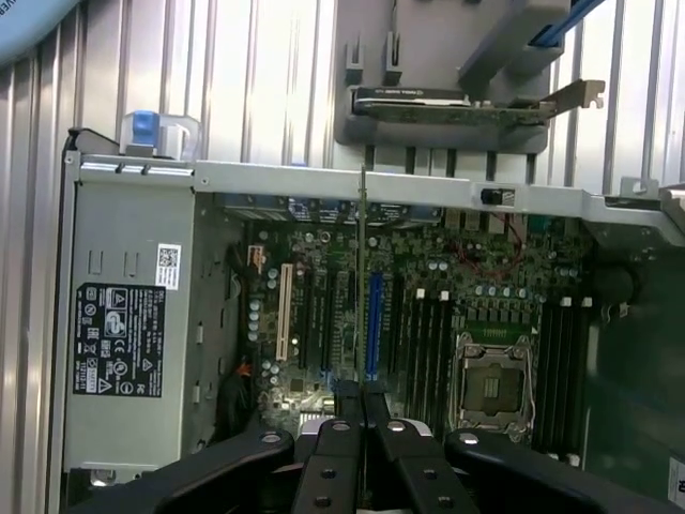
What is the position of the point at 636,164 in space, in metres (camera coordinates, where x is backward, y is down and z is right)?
(-0.419, -0.098, 0.297)

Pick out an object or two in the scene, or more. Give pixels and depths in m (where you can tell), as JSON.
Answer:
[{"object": "socket", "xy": [495, 387], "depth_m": 0.394}, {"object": "ram", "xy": [363, 269]}]

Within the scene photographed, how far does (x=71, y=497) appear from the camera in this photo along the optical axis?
0.24m

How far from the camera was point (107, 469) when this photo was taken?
0.787 feet

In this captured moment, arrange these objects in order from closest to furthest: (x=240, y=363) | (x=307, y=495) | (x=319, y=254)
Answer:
1. (x=307, y=495)
2. (x=240, y=363)
3. (x=319, y=254)

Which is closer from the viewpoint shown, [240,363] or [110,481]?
[110,481]

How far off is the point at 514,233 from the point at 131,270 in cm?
29.9

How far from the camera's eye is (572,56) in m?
0.41

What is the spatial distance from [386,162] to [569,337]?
24.1 cm

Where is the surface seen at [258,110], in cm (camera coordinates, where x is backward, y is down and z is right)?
(-40.1, -14.4, -7.9)

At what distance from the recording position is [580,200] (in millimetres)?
243

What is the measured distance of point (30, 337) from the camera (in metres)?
0.39

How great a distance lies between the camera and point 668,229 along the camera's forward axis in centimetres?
26.3

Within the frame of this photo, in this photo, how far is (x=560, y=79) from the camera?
41.4 centimetres

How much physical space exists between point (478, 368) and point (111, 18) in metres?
0.48

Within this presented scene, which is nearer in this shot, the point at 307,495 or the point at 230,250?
the point at 307,495

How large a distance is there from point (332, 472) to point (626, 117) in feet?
1.57

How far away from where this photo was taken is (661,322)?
0.31m
